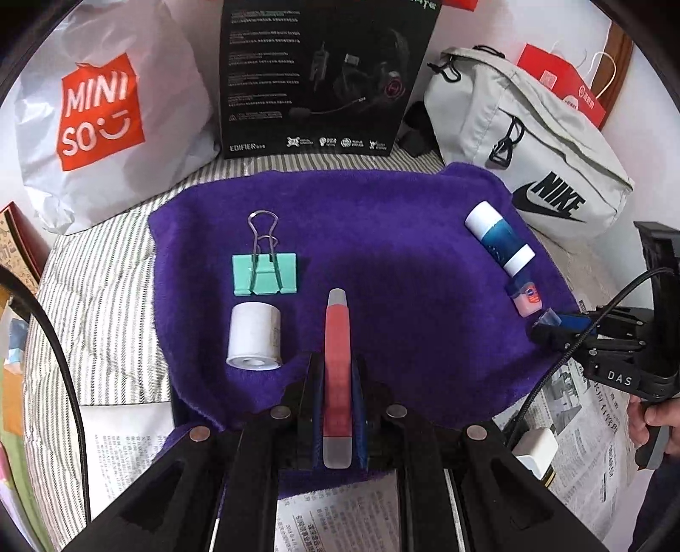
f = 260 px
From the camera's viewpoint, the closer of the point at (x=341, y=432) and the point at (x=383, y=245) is the point at (x=341, y=432).
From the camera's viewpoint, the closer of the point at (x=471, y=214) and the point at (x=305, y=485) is the point at (x=305, y=485).
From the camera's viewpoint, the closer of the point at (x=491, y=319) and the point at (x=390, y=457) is the point at (x=390, y=457).
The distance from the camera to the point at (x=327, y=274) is 18.4 cm.
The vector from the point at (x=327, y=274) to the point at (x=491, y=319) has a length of 14.0 cm.
